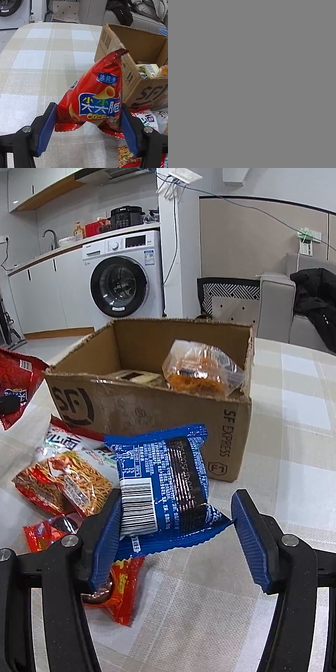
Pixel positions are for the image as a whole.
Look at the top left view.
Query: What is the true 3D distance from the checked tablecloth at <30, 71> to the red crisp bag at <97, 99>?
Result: Best guess: 25.6 centimetres.
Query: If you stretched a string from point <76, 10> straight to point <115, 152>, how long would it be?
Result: Best guess: 233.5 centimetres.
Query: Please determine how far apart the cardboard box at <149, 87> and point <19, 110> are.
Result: Somewhere around 24.5 centimetres.
